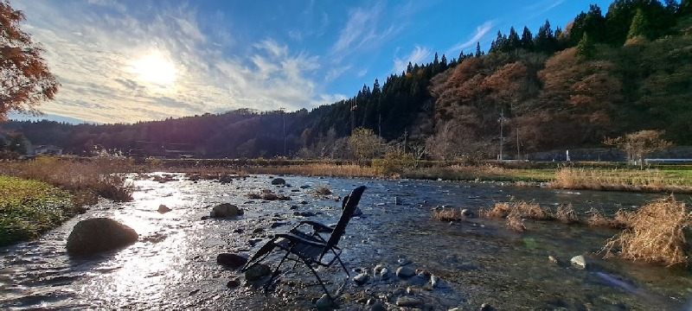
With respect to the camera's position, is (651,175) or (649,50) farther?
(649,50)

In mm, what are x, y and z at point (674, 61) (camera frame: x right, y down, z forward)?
(58561, -16743, 58844)

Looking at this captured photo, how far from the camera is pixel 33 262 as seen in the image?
21.4ft

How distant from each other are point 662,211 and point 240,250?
891 centimetres

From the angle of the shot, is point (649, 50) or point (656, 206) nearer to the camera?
point (656, 206)

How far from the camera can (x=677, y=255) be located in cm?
642

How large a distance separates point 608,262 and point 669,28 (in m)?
91.3

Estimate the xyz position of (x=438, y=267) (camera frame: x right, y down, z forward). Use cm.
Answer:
(185, 223, 658)

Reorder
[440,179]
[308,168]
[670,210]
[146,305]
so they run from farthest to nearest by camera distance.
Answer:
[308,168] > [440,179] > [670,210] > [146,305]

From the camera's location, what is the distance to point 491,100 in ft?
244

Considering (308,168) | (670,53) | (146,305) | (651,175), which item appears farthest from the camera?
(670,53)

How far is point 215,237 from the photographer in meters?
9.00

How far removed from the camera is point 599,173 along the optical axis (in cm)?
2530

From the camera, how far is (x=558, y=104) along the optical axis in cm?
6438

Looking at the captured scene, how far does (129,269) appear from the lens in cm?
622

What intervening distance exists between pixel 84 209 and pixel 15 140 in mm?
65570

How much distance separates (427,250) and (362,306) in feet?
12.1

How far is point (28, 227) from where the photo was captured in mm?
8852

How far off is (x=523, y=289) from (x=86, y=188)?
20550 millimetres

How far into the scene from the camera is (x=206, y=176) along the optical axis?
36312 millimetres

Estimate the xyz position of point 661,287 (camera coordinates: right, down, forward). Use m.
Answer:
(5.25, 2.20, 5.50)

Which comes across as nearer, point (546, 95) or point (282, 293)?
point (282, 293)

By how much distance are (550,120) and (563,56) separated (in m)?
16.5
